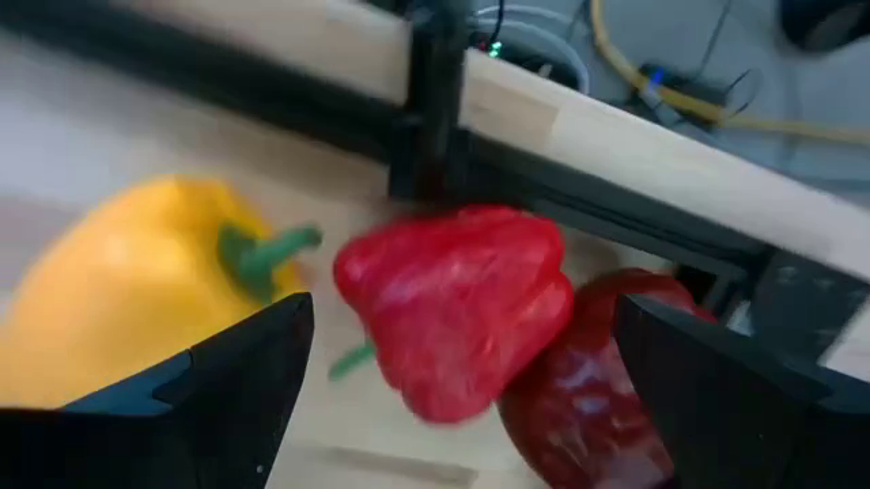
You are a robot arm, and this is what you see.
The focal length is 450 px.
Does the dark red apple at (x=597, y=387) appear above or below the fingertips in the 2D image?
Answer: below
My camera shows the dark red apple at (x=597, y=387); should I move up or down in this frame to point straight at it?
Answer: down
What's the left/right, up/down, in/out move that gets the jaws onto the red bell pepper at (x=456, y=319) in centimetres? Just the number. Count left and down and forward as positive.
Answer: (+0.3, +1.4, +2.4)
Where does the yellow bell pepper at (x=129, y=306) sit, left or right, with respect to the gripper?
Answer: left
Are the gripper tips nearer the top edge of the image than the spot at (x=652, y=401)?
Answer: yes
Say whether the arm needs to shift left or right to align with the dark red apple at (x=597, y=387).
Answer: right
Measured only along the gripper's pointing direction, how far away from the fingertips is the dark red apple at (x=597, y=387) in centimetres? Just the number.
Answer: 3.7
